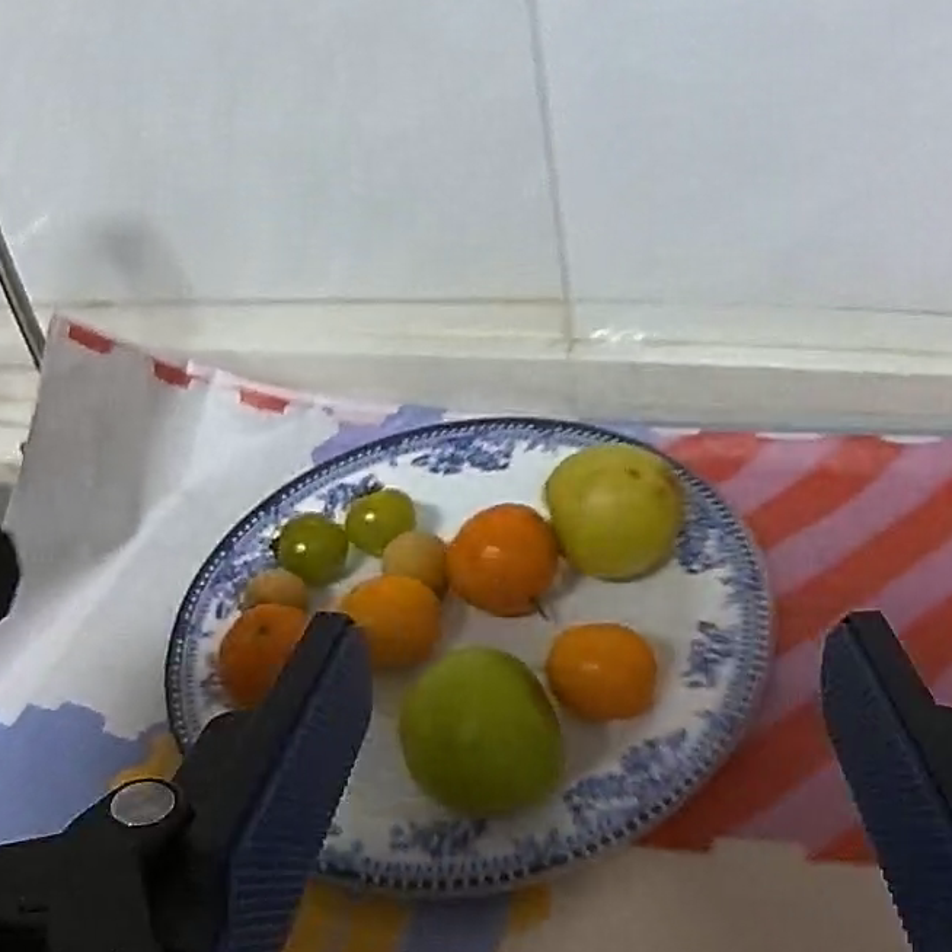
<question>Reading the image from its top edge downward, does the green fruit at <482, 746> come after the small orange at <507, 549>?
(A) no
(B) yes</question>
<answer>(B)</answer>
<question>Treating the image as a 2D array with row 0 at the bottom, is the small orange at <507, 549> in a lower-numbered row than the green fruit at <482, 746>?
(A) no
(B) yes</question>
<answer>(A)</answer>
